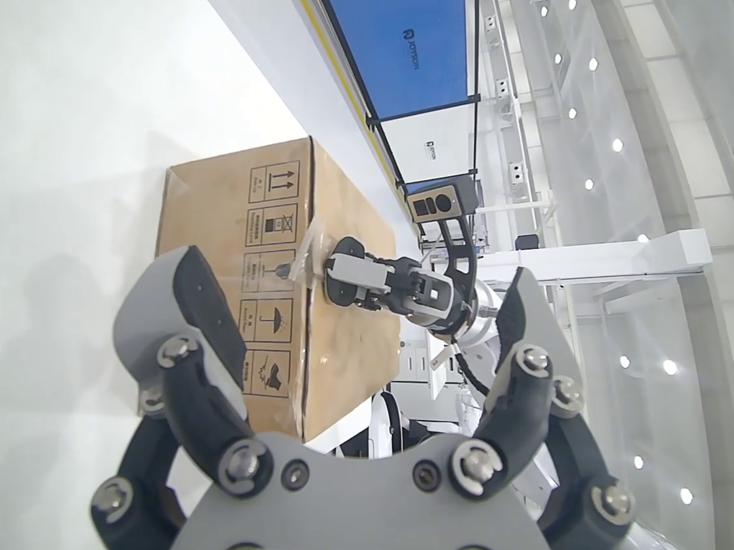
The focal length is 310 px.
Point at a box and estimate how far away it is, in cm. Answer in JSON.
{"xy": [317, 356], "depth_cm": 24.3}
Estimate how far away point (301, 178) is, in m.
0.27
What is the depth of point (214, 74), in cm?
37.9
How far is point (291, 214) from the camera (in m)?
0.26
